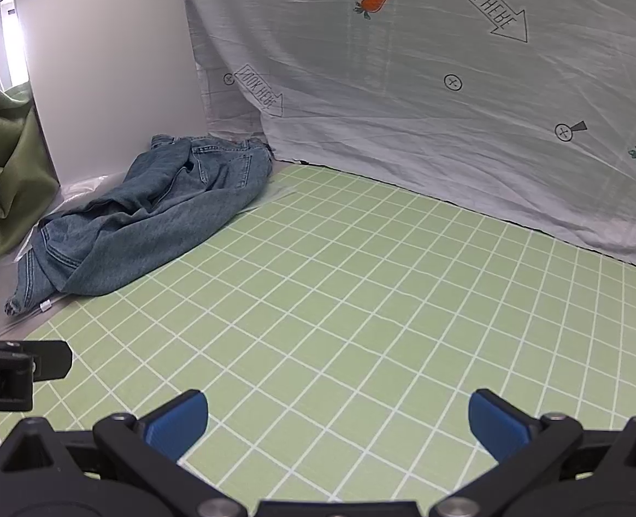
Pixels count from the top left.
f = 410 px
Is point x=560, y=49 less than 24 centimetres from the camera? no
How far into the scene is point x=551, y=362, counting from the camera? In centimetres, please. roughly 35.0 centimetres
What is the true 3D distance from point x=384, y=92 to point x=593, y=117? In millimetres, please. roughly 359 millimetres
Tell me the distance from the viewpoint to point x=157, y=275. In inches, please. roughly 19.9 inches
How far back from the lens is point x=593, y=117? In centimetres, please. roughly 45.5 centimetres
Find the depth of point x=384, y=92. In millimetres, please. roughly 673 millimetres
